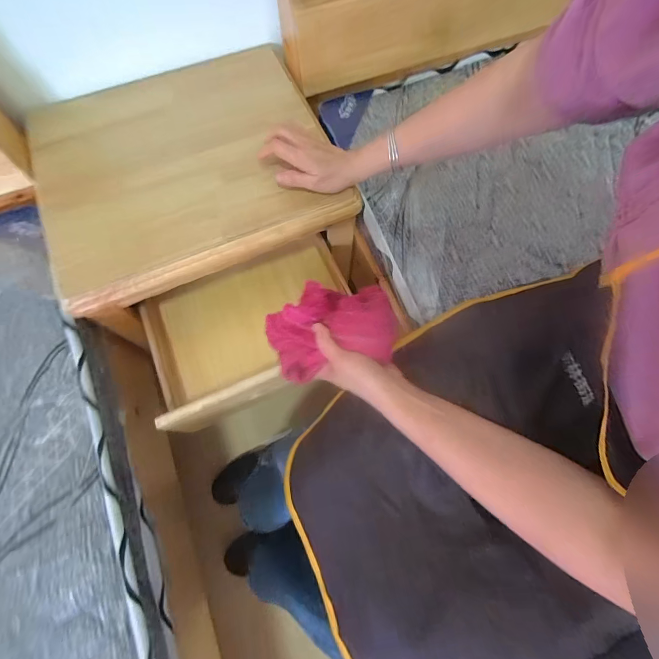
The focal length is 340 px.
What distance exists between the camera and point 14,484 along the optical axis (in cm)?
41.8

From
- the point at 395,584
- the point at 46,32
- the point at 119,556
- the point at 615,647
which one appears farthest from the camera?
the point at 46,32

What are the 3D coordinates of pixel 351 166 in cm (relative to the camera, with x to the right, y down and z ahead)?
(2.9, -22.2, 46.8)

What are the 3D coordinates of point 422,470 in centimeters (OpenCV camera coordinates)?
(10.3, 15.6, 38.1)

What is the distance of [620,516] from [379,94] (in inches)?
27.12

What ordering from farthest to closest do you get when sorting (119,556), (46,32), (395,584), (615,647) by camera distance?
1. (46,32)
2. (119,556)
3. (395,584)
4. (615,647)

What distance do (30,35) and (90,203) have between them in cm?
28.5

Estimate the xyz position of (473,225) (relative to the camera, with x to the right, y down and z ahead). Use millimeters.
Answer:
(226, -164, 541)

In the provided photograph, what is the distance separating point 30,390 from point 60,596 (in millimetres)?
249

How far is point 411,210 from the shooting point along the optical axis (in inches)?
21.45

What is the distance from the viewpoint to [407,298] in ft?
1.681

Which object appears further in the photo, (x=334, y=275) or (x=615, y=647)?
(x=334, y=275)

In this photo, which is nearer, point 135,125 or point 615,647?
point 615,647

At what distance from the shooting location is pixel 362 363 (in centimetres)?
36.8

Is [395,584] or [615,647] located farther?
[395,584]

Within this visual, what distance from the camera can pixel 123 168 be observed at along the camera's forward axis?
1.752 ft

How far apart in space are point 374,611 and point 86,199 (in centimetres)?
64.5

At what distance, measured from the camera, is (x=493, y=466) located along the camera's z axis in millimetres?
296

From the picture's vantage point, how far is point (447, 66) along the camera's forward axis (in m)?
0.653

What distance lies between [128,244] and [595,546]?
23.44 inches

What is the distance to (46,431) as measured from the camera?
1.453 feet

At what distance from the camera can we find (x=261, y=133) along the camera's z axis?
0.542 m

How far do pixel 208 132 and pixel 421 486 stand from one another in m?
0.588
